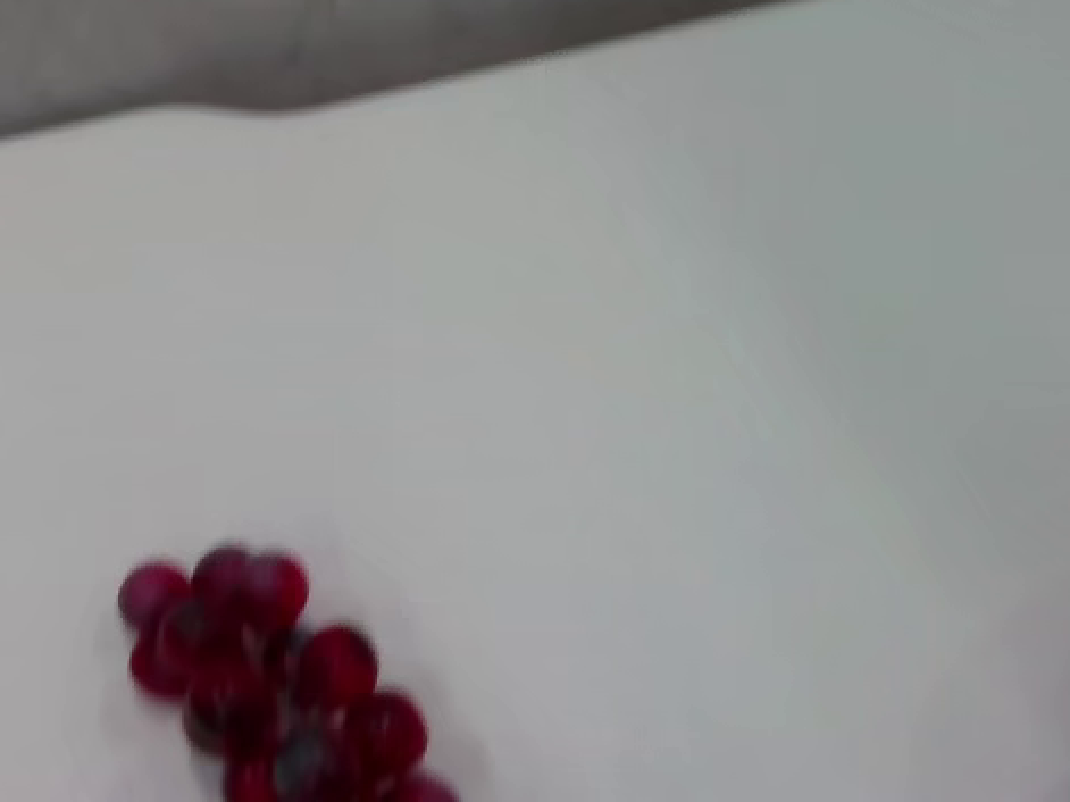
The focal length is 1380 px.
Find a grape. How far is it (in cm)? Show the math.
Location: (266, 664)
Edge pixels: (205, 755), (362, 632)
Span in the image = √((362 − 205)² + (755 − 632)²) = 199 px
Physical span ≈ 4.2 cm
Depth = focal length × physical span ÷ span in the image = 1380 × 4.2 ÷ 199 = 29.1 cm
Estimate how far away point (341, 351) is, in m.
0.397
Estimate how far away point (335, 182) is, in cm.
45.4
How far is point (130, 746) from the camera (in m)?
0.307
